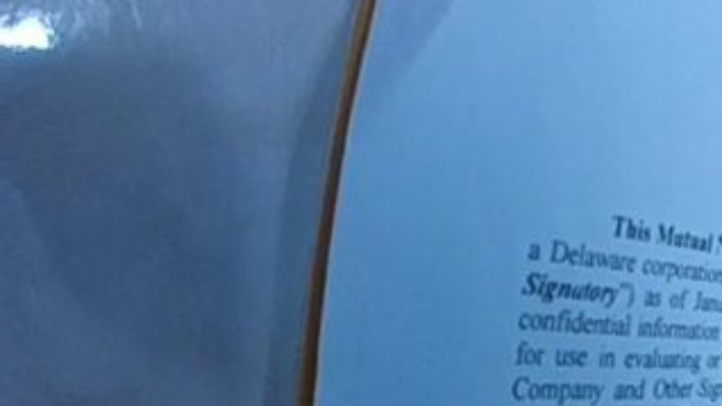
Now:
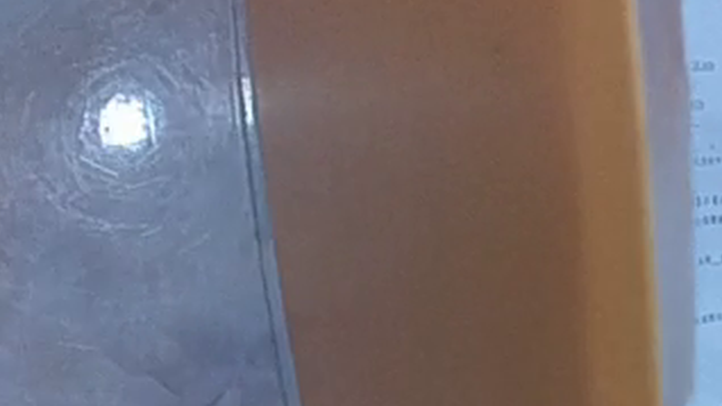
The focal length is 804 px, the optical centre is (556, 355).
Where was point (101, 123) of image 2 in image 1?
out of view
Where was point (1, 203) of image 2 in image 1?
out of view
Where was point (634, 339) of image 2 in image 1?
moved
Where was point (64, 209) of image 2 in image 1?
out of view
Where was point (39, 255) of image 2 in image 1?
out of view
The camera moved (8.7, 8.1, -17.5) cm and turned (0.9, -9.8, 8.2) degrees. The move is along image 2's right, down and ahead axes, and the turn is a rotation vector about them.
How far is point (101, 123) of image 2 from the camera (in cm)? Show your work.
Match in image 1: out of view, so can't triangulate
Estimated depth ≈ 23.6 cm
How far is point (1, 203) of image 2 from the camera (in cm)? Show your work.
Match in image 1: out of view, so can't triangulate
Estimated depth ≈ 22.3 cm
